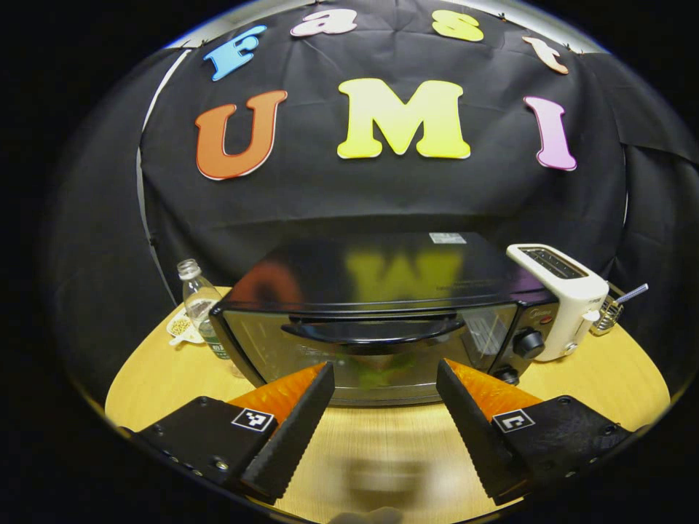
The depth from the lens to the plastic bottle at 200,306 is 9.5 inches.
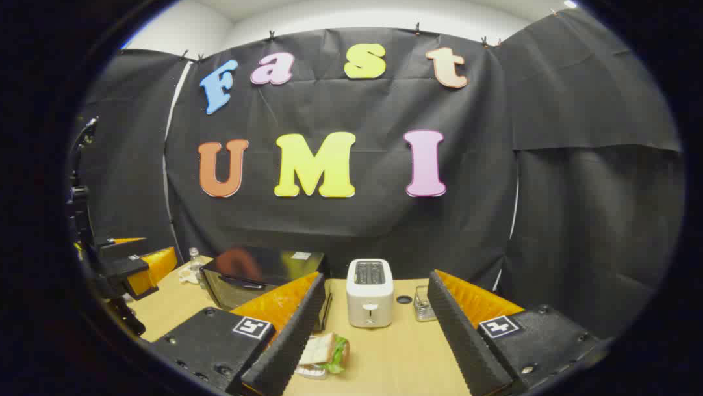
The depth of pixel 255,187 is 35.3 inches.
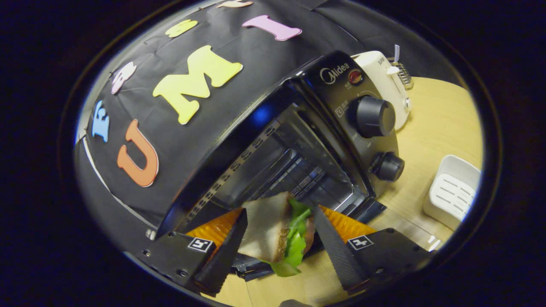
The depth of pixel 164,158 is 18.6 inches.
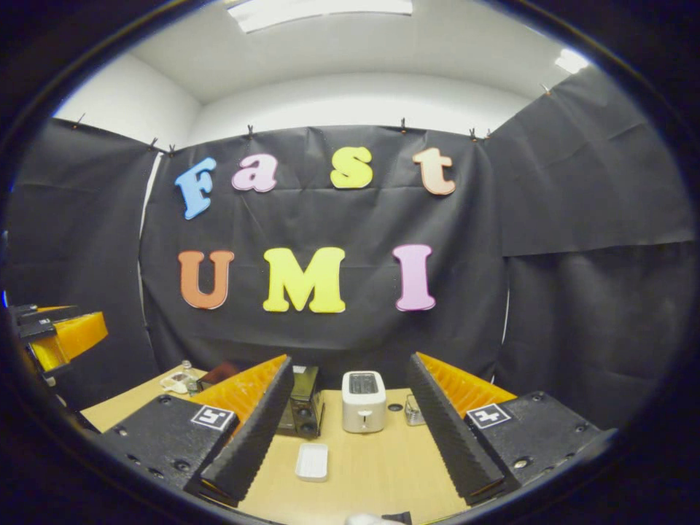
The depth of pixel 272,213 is 39.7 inches.
